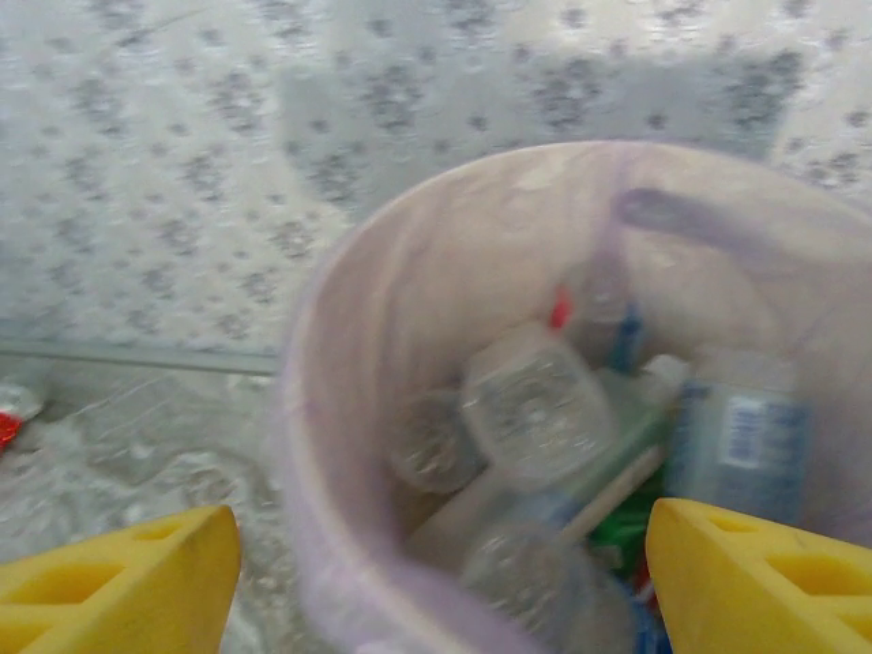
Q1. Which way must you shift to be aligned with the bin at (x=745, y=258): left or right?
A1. right

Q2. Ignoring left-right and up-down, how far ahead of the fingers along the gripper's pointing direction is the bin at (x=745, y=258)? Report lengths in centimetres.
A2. 20.2

